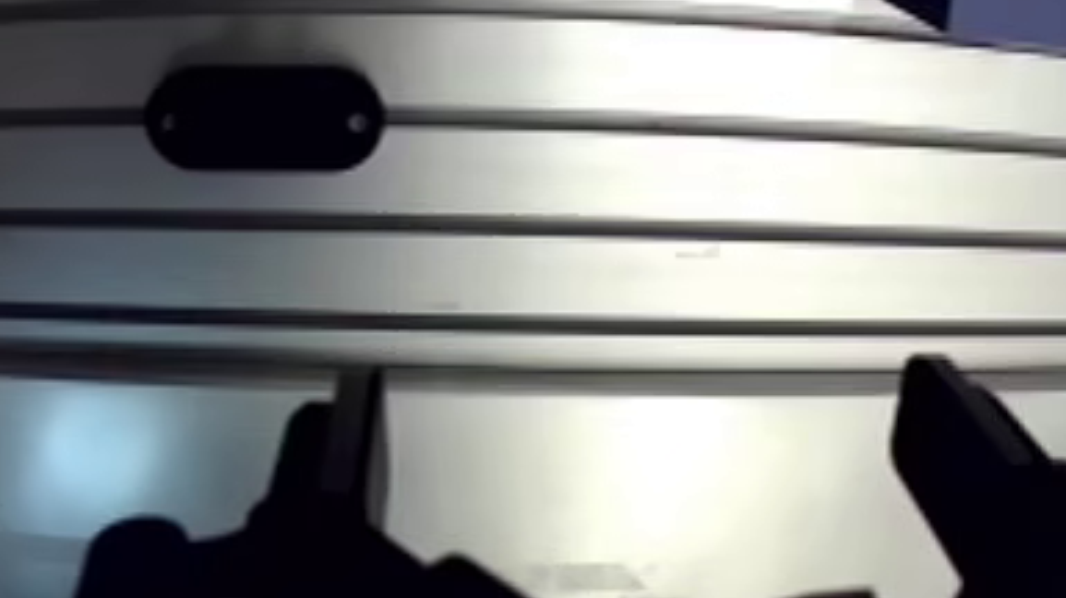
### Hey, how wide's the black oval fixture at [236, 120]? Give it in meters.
0.044 meters, roughly.

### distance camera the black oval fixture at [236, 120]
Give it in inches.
17.2 inches or so.

